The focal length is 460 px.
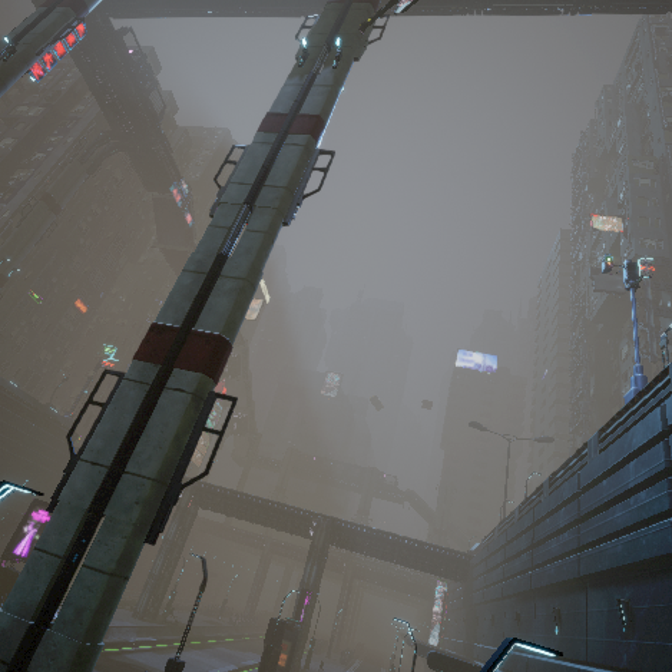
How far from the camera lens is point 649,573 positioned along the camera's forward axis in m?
11.3

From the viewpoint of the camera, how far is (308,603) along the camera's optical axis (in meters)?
36.6

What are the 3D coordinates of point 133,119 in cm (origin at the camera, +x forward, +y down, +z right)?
(4592, -2190, -2056)

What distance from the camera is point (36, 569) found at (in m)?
8.69

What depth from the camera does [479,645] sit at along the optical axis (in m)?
29.1

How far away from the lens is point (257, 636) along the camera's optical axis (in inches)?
2483

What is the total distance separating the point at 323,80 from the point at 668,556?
17.4 m

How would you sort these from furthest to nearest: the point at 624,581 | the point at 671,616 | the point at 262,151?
the point at 262,151
the point at 624,581
the point at 671,616

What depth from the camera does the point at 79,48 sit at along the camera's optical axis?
39.8 metres

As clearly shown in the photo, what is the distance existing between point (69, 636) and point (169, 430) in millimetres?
4001

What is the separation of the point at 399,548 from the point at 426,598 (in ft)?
117

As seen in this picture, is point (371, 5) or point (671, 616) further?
point (371, 5)

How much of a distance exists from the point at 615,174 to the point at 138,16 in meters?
58.1

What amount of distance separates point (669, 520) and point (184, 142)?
77.0m

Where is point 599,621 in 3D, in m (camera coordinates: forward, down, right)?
(13.50, 8.27, 7.61)

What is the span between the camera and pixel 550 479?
21844 mm

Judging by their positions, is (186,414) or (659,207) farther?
(659,207)

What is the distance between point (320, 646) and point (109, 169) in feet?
219

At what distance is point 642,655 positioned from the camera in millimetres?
10972

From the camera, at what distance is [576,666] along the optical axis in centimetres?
1400

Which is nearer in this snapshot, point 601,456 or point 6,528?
point 601,456

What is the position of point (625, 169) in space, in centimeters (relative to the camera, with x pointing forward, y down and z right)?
(5337, -1884, 3270)

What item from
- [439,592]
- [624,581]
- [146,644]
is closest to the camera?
[624,581]
